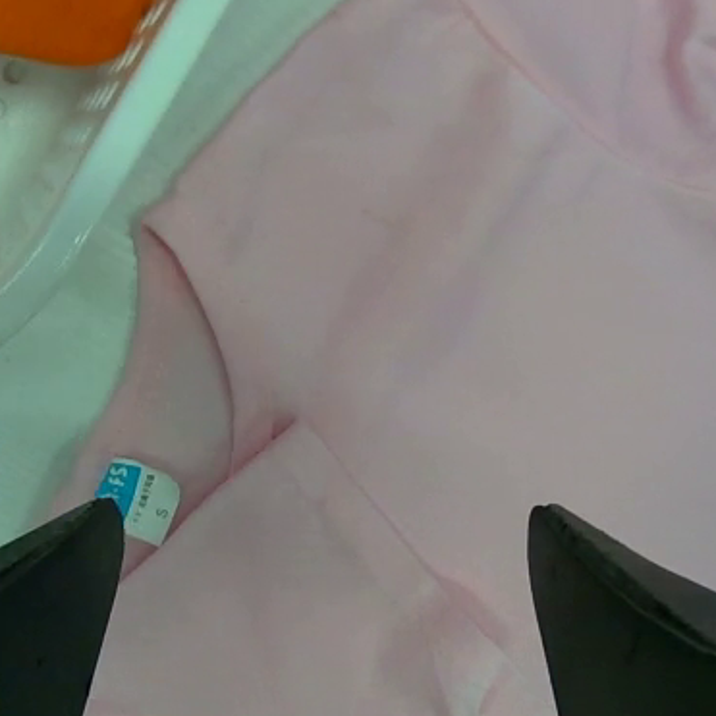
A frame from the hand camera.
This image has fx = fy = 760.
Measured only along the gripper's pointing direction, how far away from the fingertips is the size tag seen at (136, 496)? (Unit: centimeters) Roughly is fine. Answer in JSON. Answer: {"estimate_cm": 7}
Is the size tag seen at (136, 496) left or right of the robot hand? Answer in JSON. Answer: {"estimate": "left"}
